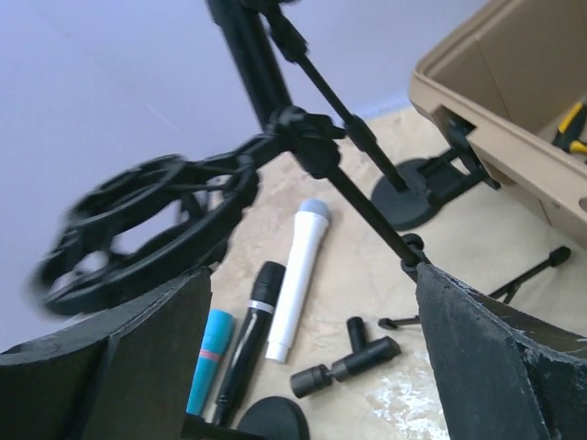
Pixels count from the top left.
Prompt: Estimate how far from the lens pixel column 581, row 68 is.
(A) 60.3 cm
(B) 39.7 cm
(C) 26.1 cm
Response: (B)

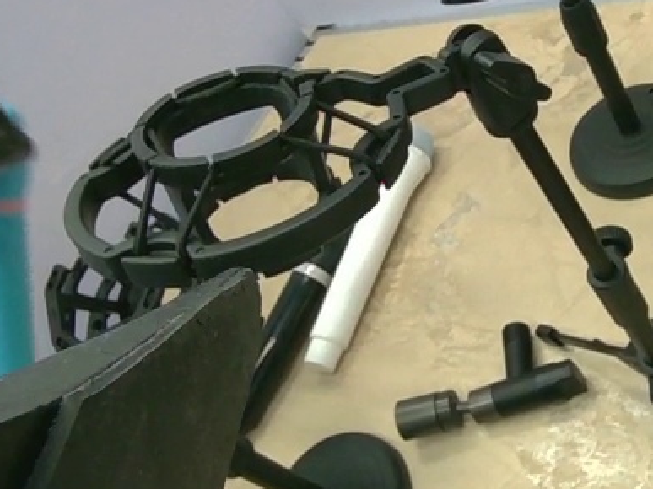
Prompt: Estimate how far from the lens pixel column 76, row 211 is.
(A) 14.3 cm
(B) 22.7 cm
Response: (B)

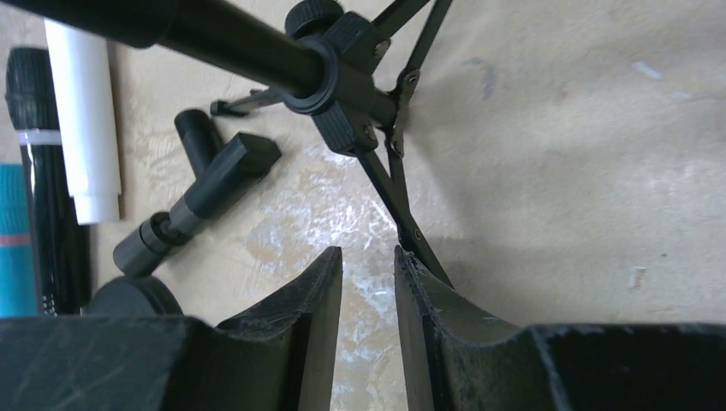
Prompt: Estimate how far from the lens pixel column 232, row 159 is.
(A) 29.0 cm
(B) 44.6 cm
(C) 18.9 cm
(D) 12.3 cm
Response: (C)

